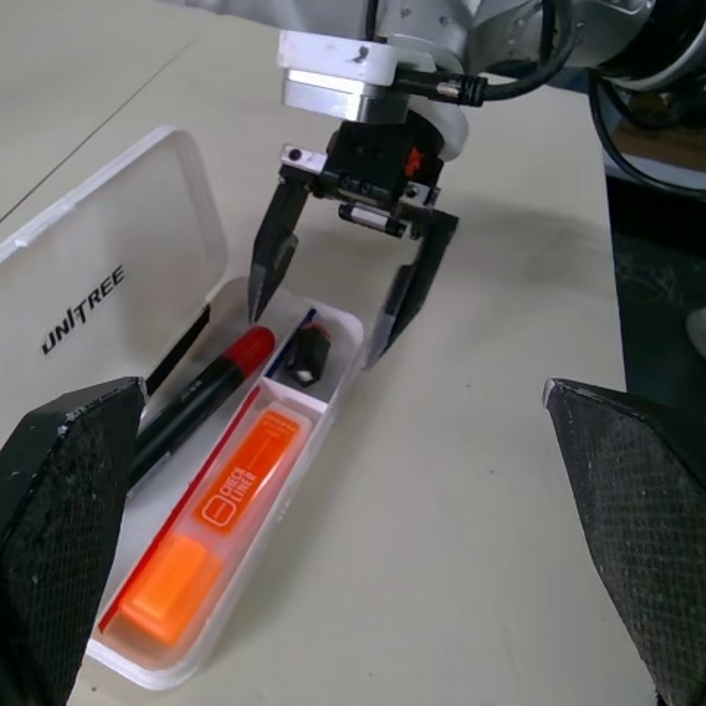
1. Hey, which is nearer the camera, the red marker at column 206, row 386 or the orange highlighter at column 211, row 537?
the orange highlighter
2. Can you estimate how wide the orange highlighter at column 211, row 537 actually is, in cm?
roughly 3.0 centimeters
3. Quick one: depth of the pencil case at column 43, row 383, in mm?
roughly 228 millimeters
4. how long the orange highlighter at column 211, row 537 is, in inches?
roughly 4.5 inches
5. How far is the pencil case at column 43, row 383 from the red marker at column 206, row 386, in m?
roughly 0.076 meters
